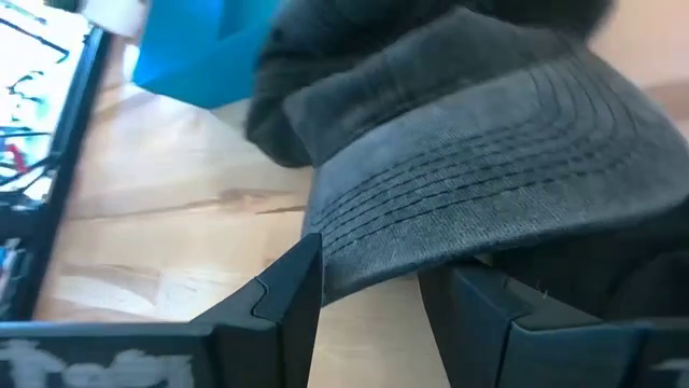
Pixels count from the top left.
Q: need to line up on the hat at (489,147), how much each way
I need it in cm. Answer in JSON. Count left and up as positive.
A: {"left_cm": -2.8, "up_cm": 3.5}
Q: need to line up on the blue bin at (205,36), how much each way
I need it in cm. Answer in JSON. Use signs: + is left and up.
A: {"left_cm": 16.1, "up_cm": 8.4}
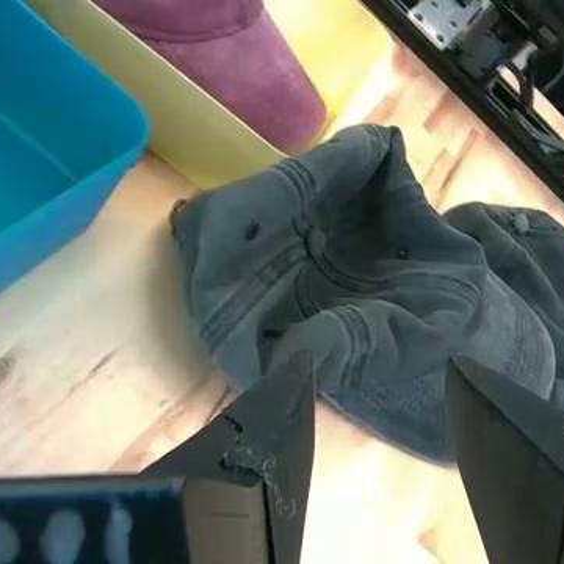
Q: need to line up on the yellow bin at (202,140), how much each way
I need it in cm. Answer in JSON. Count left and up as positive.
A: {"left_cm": 8.6, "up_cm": 3.7}
